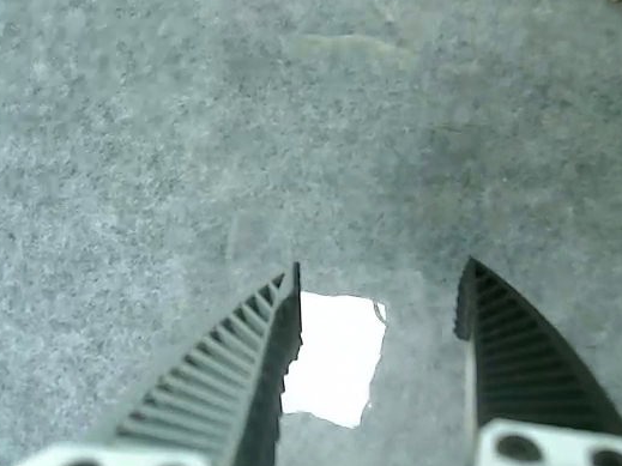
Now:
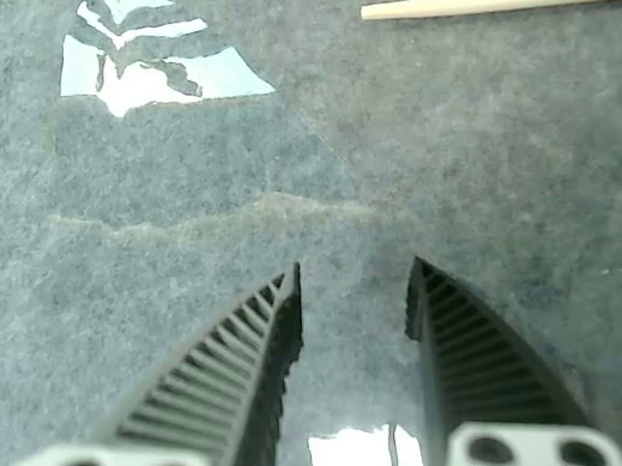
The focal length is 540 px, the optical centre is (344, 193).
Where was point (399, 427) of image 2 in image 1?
hidden
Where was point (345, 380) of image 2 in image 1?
hidden
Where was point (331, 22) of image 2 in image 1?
[601, 46]
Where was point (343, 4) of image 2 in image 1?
[621, 29]
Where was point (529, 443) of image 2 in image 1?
on the gripper
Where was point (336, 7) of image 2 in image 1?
[611, 30]
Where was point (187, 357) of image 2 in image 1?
on the gripper
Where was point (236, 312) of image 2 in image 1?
on the gripper
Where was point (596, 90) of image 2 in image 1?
out of view
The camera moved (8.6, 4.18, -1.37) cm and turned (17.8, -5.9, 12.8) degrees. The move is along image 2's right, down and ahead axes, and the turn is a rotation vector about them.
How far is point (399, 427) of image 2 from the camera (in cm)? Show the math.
Match in image 1: hidden, so can't triangulate
Depth ≈ 13.8 cm
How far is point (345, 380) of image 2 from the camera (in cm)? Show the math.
Match in image 1: hidden, so can't triangulate
Depth ≈ 14.4 cm
